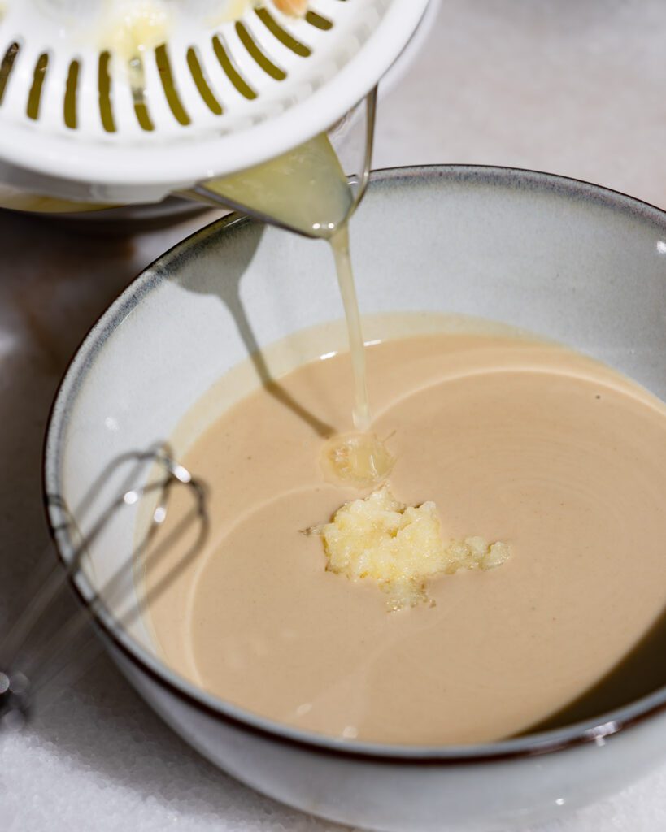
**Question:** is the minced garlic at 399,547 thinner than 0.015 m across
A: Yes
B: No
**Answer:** B

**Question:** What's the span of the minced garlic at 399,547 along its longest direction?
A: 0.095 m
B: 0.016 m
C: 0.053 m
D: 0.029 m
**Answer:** C

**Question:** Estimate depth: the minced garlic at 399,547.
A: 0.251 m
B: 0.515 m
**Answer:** B

